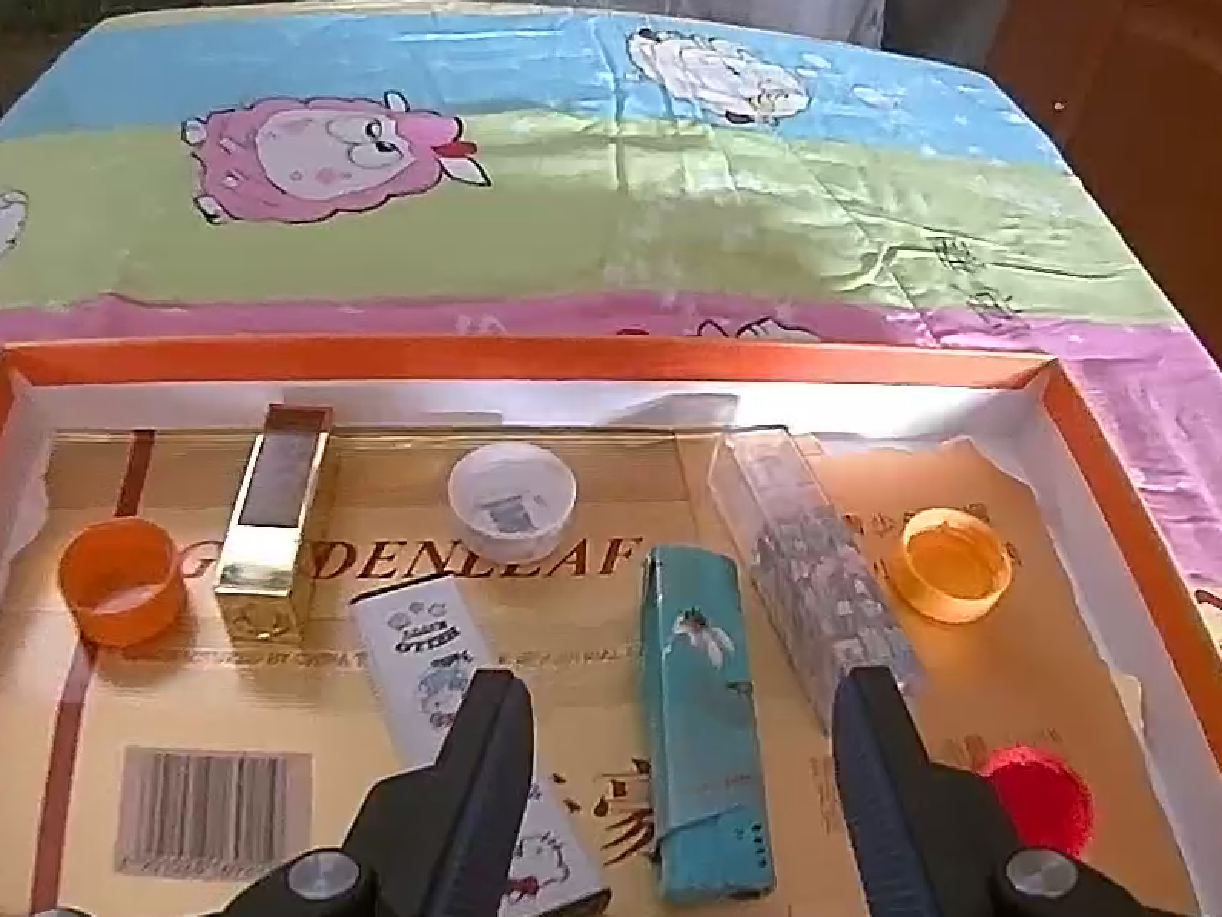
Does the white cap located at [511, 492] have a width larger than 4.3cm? no
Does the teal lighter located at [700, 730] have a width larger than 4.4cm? no
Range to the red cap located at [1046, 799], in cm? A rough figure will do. approximately 19cm
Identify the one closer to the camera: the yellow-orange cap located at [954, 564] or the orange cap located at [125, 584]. the orange cap
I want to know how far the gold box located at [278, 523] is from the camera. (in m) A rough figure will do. approximately 0.19m
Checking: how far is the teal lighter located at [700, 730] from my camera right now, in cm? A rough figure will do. approximately 18cm
